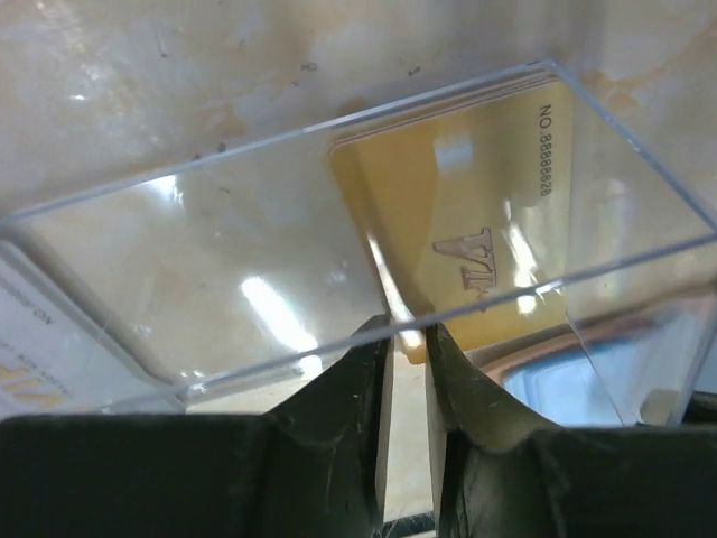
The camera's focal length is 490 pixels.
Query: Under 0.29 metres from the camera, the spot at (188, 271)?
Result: Yes.
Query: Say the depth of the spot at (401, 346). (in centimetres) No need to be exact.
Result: 17 centimetres.
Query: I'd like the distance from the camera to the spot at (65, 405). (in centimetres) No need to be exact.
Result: 18 centimetres.
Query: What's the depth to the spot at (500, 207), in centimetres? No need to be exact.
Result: 13 centimetres.
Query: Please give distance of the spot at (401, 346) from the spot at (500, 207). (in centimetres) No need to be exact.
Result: 7 centimetres.
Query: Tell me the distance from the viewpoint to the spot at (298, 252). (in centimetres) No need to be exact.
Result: 14 centimetres.
